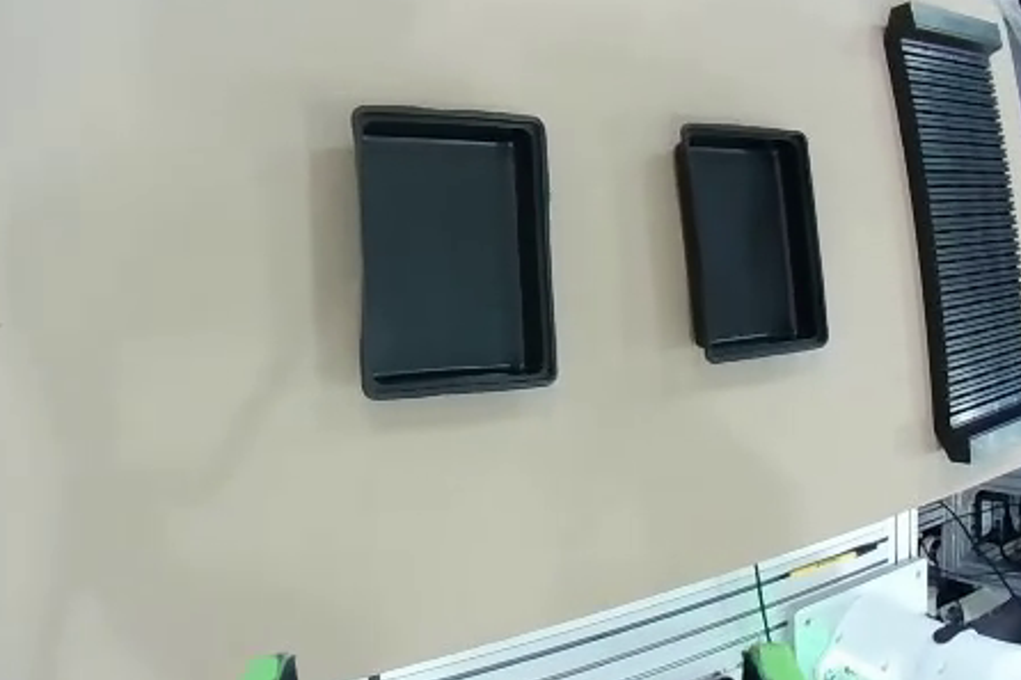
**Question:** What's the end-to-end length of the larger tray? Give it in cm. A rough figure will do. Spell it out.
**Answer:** nineteen centimetres

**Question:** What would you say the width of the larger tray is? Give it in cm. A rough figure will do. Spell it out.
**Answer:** thirteen centimetres

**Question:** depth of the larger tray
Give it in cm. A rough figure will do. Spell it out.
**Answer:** fifty-six centimetres

